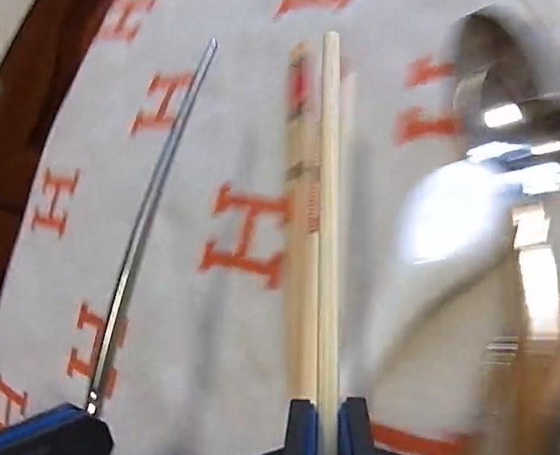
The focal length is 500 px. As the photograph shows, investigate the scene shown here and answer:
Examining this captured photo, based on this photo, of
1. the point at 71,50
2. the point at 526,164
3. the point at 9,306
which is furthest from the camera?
the point at 71,50

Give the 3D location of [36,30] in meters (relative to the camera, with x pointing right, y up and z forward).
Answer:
(-0.211, 0.174, 0.369)

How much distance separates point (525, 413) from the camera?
134 millimetres

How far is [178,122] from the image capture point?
26.4 cm

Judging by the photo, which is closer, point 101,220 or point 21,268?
point 101,220

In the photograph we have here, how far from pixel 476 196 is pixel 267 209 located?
0.295ft

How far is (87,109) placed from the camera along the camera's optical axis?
319 mm

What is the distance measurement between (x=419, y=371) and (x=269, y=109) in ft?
0.455

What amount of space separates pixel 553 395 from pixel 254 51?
214 mm

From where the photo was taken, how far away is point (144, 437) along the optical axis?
210 mm

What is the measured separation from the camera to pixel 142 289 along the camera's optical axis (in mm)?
238

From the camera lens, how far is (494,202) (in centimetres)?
15.7

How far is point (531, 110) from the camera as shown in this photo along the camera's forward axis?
0.157 meters

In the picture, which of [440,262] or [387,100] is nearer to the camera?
[440,262]

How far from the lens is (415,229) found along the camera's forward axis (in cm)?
15.9

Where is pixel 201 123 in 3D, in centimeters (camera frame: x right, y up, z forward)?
(-4.1, 5.5, 25.4)

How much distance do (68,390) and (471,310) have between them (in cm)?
21.3

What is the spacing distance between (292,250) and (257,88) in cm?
9.1

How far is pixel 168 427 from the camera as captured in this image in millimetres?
204

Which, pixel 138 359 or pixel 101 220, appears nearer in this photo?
pixel 138 359

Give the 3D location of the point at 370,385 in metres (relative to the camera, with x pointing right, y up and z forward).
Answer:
(0.032, -0.055, 0.165)

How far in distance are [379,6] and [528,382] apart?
0.591ft

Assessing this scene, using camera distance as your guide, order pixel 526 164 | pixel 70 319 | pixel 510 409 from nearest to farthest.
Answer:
pixel 510 409 < pixel 526 164 < pixel 70 319
